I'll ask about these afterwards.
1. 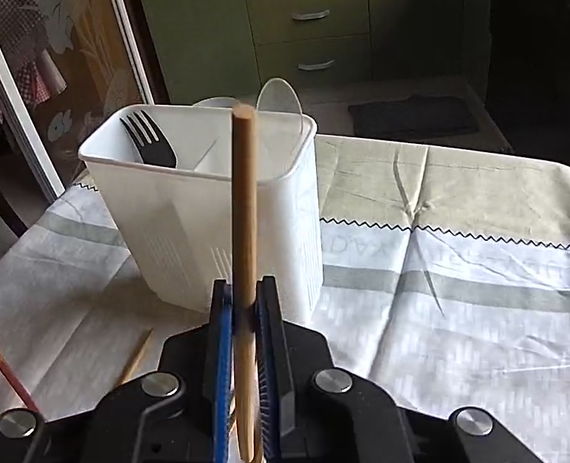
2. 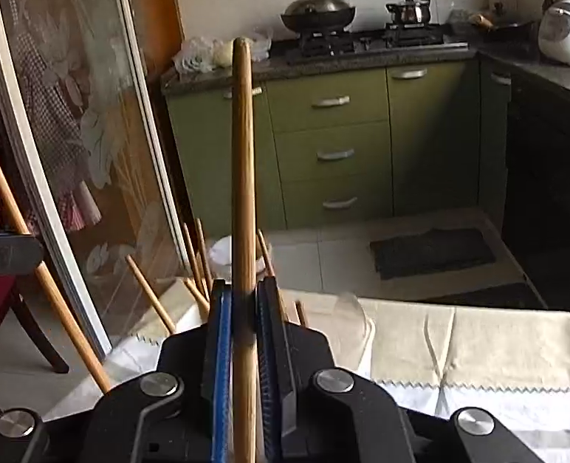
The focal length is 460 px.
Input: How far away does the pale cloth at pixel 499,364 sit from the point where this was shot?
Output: It's roughly 443 mm from the lens.
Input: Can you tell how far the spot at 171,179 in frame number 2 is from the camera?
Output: Looks like 1806 mm.
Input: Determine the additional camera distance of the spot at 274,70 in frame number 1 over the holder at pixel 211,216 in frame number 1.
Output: It's 1533 mm farther away.
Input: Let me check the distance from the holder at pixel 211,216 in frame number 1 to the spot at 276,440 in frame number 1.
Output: About 193 mm.
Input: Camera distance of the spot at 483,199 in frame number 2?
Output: 1849 mm from the camera.
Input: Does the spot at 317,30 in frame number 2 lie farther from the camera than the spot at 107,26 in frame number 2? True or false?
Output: True.
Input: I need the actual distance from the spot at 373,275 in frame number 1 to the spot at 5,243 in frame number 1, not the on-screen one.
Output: Around 1598 mm, point to point.
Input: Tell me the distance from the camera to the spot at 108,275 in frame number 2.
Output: The camera is 1153 mm from the spot at 108,275 in frame number 2.
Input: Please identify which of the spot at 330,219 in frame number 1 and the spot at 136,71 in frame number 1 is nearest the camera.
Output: The spot at 330,219 in frame number 1, it seems.
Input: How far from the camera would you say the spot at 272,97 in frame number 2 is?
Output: Roughly 1695 mm.
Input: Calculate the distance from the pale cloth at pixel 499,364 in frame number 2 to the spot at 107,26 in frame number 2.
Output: Roughly 1368 mm.
